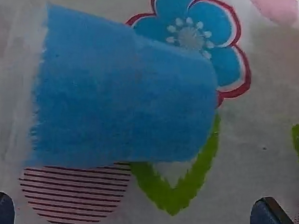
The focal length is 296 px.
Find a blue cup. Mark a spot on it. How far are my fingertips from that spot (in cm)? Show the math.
Where the fingertips would meet: pixel (129, 188), depth: about 13.1 cm
Blue cup: pixel (123, 98), depth: about 9.8 cm
Forward = object depth - fingertip depth = 9.8 - 13.1 = -3.3 cm
Right of the fingertips: about -0.2 cm
Down from the fingertips: about -3.9 cm
Distance = sqrt(forward^2 + right^2 + down^2) = sqrt((-3.3)^2 + (-0.2)^2 + (-3.9)^2) = 5.1 cm
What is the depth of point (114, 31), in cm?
10.6
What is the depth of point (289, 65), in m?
0.190
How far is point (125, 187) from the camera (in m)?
0.147
